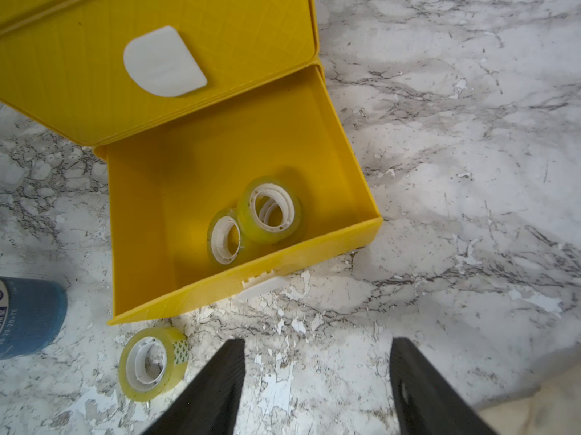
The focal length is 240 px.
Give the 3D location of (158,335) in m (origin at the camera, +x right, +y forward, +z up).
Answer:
(-0.104, 0.205, -0.088)

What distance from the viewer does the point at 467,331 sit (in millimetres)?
167

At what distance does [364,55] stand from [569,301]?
10.66 inches

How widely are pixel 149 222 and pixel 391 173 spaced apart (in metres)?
0.221

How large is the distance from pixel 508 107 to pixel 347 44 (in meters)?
0.173

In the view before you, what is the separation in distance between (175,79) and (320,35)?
209 mm

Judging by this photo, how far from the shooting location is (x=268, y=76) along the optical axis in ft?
0.568

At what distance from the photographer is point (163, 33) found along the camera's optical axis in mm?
132

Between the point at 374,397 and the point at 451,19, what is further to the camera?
the point at 451,19

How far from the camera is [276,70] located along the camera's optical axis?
171 mm

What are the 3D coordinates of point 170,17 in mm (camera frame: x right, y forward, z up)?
(-62, 132, 97)

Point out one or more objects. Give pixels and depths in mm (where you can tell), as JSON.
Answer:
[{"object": "counter", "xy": [488, 150], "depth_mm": 200}, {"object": "blue jar", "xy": [9, 316]}]

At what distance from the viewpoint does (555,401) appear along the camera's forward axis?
0.466 ft

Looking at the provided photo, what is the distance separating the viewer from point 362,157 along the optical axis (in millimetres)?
226

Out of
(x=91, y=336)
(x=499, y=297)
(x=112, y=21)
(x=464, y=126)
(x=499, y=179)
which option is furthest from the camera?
(x=91, y=336)

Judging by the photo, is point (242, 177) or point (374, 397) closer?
point (374, 397)

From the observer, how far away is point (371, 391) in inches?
6.75

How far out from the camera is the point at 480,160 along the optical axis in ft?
0.653
